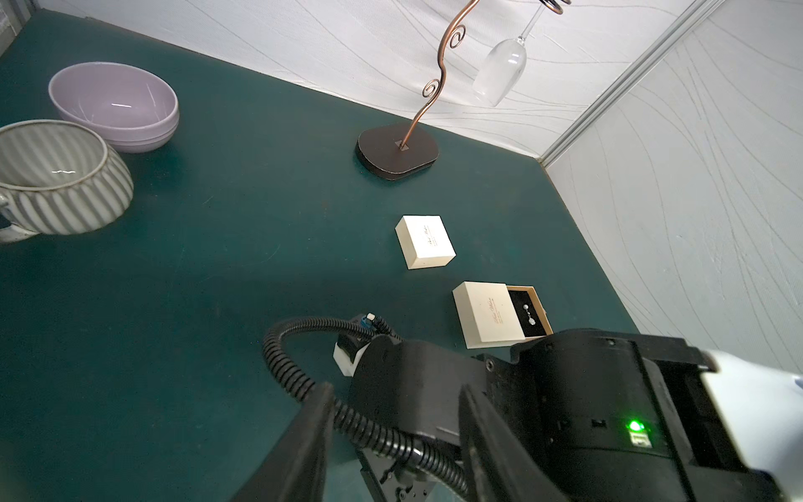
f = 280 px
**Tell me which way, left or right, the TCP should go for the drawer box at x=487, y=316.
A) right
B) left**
A

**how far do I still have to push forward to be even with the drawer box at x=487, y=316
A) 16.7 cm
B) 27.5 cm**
B

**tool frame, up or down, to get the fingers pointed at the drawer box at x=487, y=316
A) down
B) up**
A

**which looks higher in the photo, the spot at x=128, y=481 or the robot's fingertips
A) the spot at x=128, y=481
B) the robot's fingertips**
B

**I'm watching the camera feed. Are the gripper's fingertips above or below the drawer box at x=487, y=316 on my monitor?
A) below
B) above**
A

